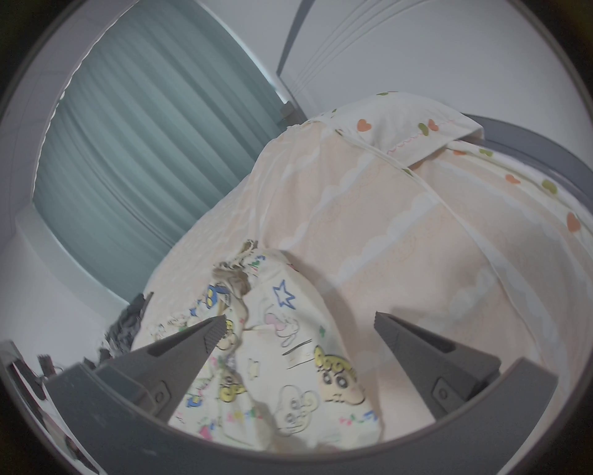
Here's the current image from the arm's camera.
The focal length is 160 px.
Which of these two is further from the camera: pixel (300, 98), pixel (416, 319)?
Pixel (300, 98)

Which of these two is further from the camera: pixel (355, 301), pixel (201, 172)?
Pixel (201, 172)

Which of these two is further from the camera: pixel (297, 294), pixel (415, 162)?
Pixel (415, 162)

